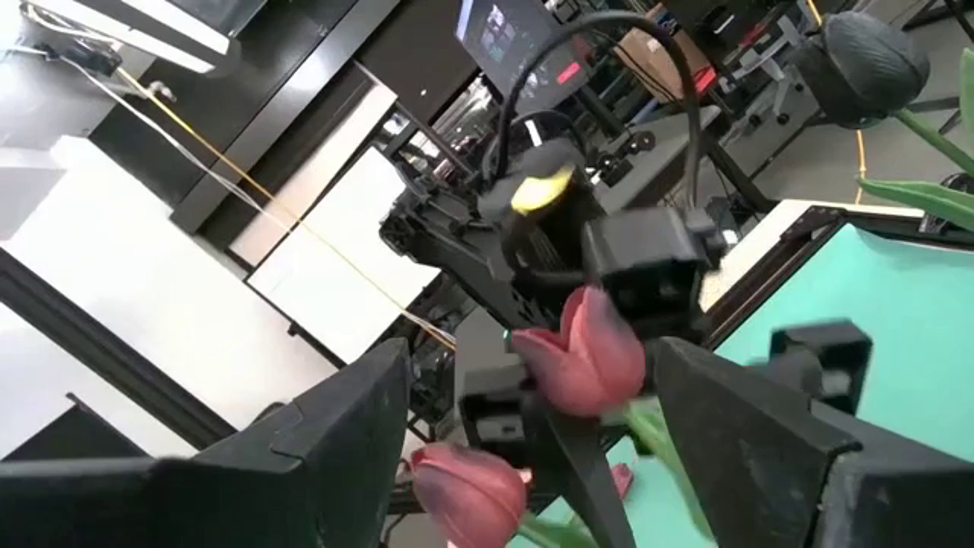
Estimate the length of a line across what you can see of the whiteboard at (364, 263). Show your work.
Actual span ~ 84.8 cm
Edge pixels: (309, 212), (407, 303)
Span in the image = sqrt((407 - 309)**2 + (303 - 212)**2) = 134 px
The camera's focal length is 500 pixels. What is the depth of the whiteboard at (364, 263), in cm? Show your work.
Distance from the camera = focal length * actual span / span in the image = 500 * 84.8 / 134 = 316.4 cm
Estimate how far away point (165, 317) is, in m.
3.222
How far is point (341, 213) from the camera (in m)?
3.136
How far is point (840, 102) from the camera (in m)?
0.159
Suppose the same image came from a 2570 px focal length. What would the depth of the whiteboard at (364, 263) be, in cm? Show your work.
Distance from the camera = focal length * actual span / span in the image = 2570 * 84.8 / 134 = 1626.4 cm
